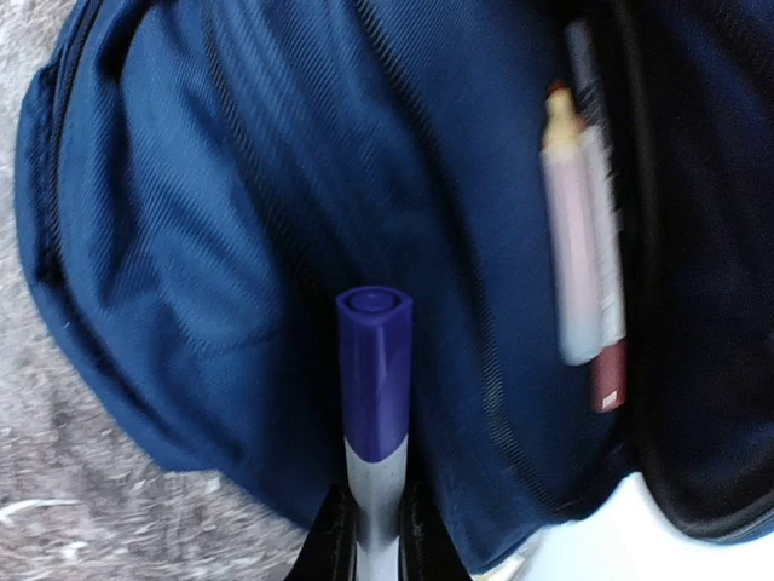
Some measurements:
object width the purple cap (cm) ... 1.3
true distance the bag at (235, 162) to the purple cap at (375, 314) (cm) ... 4.8
